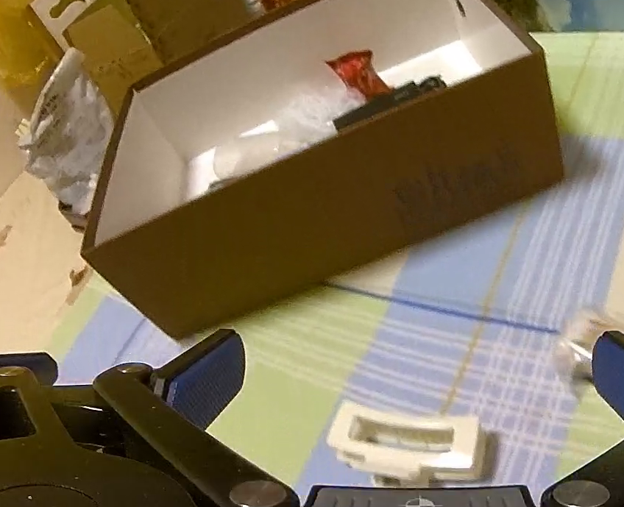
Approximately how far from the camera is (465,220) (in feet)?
1.279

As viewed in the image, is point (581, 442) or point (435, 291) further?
point (435, 291)

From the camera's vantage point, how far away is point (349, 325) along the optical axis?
388 millimetres

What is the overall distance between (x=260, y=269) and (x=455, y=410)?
17.0cm

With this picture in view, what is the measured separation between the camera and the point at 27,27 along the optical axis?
131.4cm

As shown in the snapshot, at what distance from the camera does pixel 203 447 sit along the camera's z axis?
0.244 feet

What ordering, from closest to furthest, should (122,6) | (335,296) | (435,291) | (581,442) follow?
(581,442) → (435,291) → (335,296) → (122,6)

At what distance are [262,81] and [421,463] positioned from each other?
16.38 inches

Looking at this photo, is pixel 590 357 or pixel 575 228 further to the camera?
pixel 575 228

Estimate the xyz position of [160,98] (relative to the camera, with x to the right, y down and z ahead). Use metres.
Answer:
(-0.164, -0.157, 0.551)

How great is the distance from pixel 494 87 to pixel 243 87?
0.314 metres

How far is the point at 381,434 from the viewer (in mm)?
302

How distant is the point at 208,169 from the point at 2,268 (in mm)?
1028

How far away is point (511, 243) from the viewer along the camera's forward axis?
0.365 meters

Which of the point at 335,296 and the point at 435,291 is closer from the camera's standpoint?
the point at 435,291

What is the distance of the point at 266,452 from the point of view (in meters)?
0.350

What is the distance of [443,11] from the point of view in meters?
0.510

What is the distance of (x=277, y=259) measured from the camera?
394 mm

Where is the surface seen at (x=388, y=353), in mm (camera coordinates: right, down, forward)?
(49, 67, 359)

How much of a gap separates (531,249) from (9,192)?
1711 mm

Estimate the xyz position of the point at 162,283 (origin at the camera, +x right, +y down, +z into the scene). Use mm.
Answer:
(-111, 23, 398)

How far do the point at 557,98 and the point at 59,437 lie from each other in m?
0.464

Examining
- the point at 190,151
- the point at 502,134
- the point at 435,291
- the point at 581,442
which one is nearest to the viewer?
the point at 581,442
